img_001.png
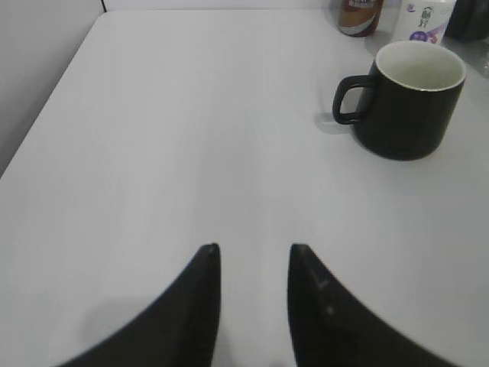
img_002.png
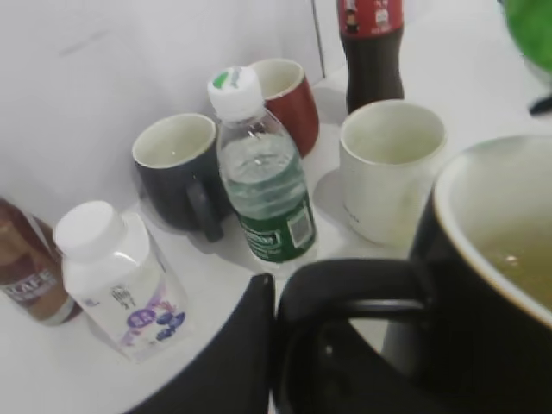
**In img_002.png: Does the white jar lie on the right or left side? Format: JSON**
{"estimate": "left"}

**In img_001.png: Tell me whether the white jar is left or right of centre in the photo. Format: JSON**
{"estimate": "right"}

